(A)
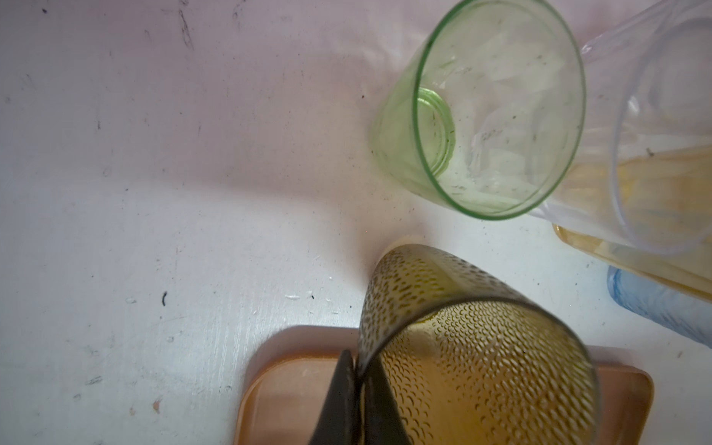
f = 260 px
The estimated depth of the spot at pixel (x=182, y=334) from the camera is 15.0 centimeters.
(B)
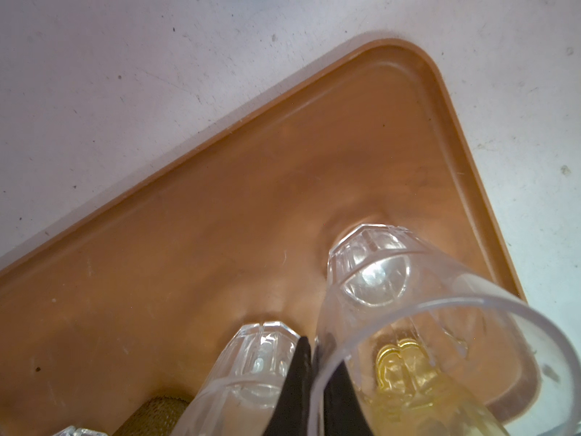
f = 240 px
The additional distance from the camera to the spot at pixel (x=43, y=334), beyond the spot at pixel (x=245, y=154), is 3.1 centimeters.
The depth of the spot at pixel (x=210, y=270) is 17.1 centimeters.
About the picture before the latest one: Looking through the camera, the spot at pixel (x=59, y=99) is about 12.0 centimeters away.
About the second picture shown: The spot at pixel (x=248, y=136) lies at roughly 15.3 centimeters from the camera.
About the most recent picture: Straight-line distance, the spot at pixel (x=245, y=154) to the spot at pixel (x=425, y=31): 13.0 centimeters.
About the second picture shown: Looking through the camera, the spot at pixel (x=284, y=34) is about 14.5 centimeters away.
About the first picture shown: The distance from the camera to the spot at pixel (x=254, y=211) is 14.8 centimeters.
